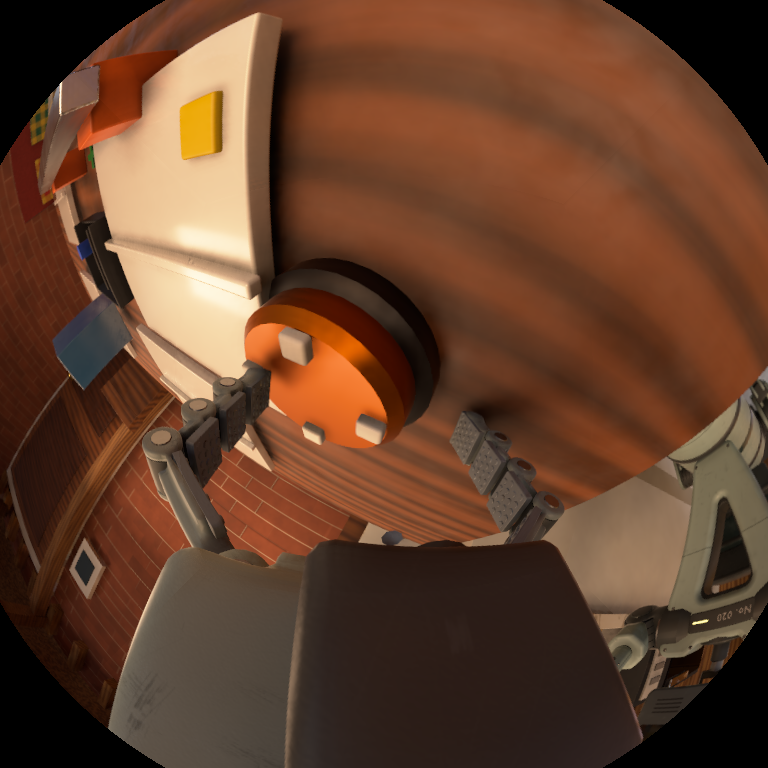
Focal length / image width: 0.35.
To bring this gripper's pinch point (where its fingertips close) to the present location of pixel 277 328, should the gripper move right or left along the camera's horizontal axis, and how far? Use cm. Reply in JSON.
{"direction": "left", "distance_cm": 3.7}

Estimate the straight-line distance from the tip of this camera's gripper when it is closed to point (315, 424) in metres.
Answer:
0.037

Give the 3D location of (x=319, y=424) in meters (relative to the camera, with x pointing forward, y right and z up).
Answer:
(0.158, -0.039, -0.025)

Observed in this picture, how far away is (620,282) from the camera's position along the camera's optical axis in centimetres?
6.7

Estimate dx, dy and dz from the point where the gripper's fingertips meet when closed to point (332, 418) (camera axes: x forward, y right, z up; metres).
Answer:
(-0.004, -0.019, -0.006)

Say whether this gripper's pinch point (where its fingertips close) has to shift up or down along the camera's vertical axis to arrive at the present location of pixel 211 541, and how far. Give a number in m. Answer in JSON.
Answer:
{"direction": "down", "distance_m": 0.026}

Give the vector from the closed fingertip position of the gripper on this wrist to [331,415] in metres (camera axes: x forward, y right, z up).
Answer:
(-0.006, -0.019, -0.004)

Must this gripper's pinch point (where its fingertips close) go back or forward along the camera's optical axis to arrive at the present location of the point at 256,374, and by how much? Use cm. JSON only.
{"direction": "back", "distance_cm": 2.5}

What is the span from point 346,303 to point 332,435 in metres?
0.086

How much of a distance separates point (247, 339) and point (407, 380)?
85 mm

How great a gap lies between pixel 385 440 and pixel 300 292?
0.086 metres

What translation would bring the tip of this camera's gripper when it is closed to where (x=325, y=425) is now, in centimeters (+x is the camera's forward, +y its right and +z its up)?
(0.7, -2.5, -1.2)

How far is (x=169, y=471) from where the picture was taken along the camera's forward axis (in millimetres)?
60

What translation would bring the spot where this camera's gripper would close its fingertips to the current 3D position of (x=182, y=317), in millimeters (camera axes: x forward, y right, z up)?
(32, -165, 71)

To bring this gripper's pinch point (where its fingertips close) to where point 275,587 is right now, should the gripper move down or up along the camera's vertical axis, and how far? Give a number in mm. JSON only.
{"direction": "down", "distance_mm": 18}

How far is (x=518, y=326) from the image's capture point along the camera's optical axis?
0.104m

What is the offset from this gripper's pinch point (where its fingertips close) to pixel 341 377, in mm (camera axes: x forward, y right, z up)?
(-35, -8, 16)

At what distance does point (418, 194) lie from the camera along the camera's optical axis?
0.268ft

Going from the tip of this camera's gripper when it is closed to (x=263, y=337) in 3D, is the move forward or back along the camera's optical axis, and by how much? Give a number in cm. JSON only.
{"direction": "back", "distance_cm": 3.1}

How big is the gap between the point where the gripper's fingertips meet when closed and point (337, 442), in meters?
0.036
